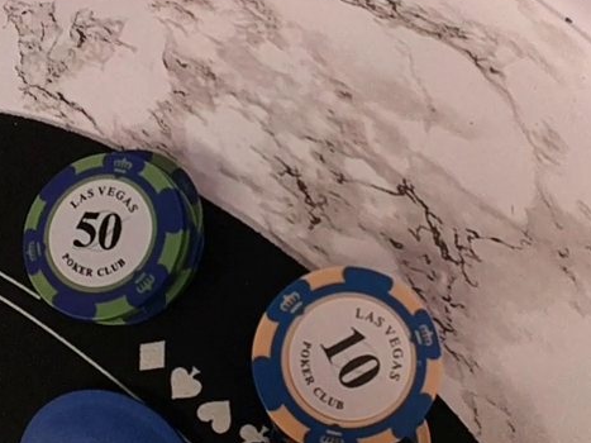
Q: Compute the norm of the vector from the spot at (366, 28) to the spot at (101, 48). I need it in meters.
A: 0.094 m
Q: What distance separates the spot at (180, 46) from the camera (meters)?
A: 0.137 m
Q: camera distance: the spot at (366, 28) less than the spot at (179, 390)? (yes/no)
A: No
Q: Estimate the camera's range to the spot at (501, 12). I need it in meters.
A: 0.161 m
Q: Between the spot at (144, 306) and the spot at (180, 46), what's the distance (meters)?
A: 0.090 m
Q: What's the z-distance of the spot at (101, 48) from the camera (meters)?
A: 0.135 m
